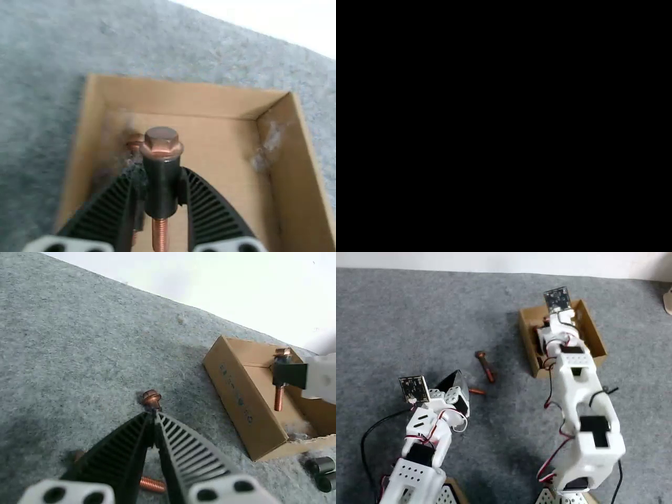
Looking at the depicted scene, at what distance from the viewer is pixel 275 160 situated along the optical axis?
0.213m

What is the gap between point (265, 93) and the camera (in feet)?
0.698

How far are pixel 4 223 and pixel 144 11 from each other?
263mm

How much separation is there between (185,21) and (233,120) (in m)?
0.149

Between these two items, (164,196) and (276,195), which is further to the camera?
(276,195)

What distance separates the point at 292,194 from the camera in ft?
0.625

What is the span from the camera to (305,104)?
28.0 cm

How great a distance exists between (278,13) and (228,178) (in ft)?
0.746

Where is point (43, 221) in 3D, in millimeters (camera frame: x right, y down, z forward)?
(-94, 68, 170)

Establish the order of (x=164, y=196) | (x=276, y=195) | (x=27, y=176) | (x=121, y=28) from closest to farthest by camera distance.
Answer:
(x=164, y=196), (x=27, y=176), (x=276, y=195), (x=121, y=28)

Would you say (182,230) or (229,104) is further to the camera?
(229,104)

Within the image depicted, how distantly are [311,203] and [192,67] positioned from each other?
177 millimetres

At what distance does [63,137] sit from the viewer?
202 millimetres

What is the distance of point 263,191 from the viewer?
0.214 m

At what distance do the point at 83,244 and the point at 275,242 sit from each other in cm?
17.4

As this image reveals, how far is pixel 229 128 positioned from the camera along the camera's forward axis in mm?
239

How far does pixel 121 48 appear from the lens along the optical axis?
0.264 m

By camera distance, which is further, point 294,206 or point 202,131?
point 202,131

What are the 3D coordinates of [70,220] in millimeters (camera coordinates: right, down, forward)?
(-36, 33, 83)

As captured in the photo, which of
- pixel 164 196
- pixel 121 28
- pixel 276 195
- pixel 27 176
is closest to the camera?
pixel 164 196

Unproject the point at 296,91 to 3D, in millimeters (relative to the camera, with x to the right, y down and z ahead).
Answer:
(148, -42, 288)

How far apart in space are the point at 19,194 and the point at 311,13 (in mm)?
362

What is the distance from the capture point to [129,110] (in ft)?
0.716
